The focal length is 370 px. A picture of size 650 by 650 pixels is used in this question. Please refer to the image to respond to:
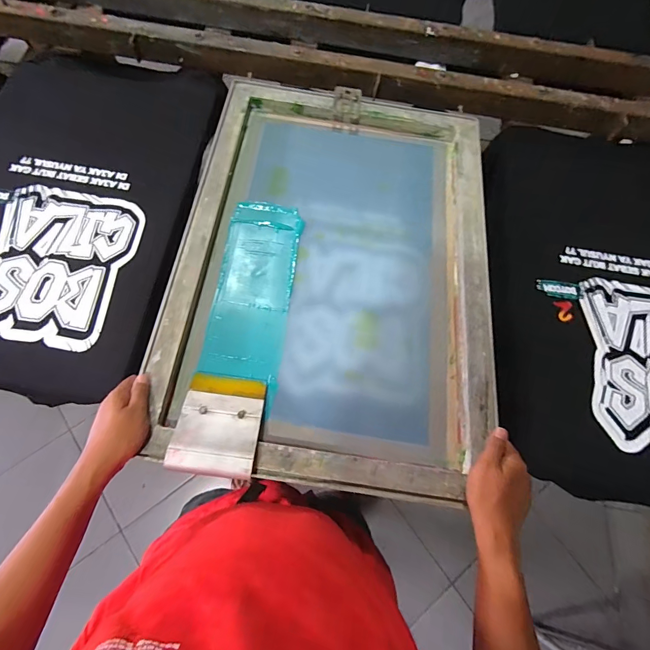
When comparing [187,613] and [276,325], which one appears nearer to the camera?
[187,613]

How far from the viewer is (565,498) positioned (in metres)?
1.503

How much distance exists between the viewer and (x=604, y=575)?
137.3cm

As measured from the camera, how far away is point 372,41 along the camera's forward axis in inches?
29.49

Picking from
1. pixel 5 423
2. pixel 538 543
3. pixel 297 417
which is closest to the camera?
pixel 297 417

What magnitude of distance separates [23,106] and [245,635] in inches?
35.47

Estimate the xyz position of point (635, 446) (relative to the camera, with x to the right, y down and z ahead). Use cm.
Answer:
(44.4, 17.1, 57.4)

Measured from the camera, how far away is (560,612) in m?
1.403

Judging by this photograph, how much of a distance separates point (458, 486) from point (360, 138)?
23.65 inches

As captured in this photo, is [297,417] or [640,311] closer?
[297,417]

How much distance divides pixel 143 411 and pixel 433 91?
76.5 centimetres

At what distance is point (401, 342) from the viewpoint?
22.16 inches

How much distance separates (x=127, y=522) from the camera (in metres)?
1.226

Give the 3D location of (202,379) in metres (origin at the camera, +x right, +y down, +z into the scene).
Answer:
(-0.171, 0.072, 0.501)

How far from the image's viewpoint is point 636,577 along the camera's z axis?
58.00 inches

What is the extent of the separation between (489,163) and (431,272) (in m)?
0.330

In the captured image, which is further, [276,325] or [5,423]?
[5,423]

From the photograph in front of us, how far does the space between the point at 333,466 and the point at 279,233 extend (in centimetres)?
35.9

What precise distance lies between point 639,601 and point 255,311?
1805 mm

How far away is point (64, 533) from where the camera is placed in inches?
14.49

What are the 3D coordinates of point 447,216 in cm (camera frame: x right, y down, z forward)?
(21.0, -19.3, 64.2)

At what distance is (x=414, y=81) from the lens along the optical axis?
27.66 inches

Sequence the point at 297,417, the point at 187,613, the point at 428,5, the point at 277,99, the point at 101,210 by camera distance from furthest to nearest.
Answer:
1. the point at 428,5
2. the point at 277,99
3. the point at 101,210
4. the point at 297,417
5. the point at 187,613
